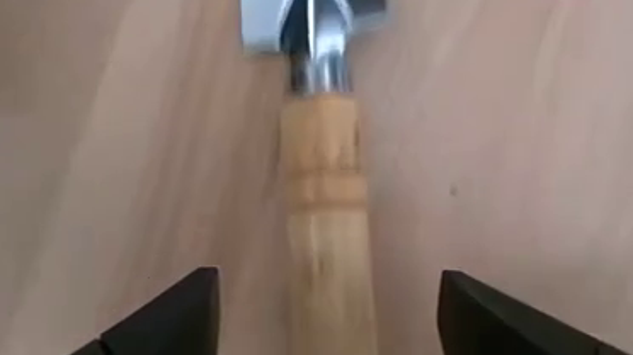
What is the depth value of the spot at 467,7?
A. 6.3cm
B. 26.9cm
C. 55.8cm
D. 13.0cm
D

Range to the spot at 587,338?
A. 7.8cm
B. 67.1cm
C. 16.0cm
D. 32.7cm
A

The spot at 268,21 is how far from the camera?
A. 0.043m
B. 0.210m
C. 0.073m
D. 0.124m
D

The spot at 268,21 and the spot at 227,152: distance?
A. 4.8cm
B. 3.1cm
B

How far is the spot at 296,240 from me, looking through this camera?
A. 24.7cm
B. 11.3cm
B

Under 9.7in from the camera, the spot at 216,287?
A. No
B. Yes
B

